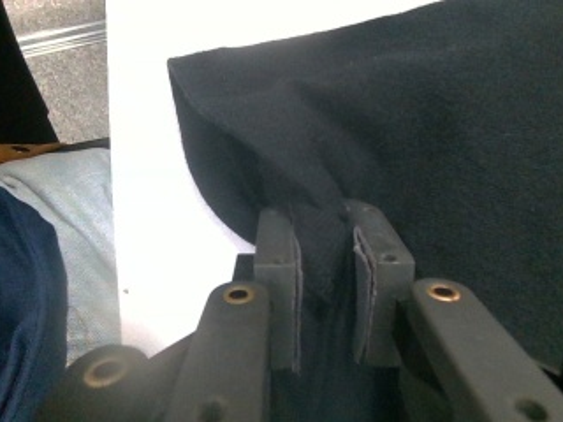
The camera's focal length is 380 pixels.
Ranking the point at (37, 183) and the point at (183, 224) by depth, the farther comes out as the point at (37, 183).
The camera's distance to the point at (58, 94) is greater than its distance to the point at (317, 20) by 35 inches.
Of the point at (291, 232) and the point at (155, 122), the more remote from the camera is the point at (155, 122).
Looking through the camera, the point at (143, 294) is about 4 inches away.
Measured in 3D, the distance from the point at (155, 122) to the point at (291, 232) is 3 inches.
